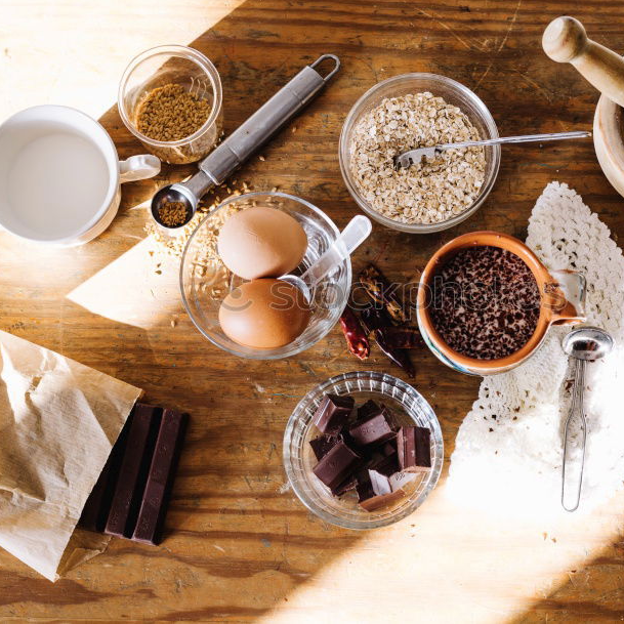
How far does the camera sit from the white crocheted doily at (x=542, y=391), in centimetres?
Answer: Close to 56.6 centimetres.
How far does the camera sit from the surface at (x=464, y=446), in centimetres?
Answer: Close to 56.4 centimetres.
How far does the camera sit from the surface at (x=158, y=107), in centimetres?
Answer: Close to 57.7 centimetres.
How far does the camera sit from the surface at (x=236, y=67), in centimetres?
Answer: Close to 58.4 centimetres.
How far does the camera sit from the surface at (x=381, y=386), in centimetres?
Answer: Close to 56.5 centimetres.
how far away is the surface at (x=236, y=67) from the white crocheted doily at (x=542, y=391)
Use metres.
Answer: Around 0.314 metres.
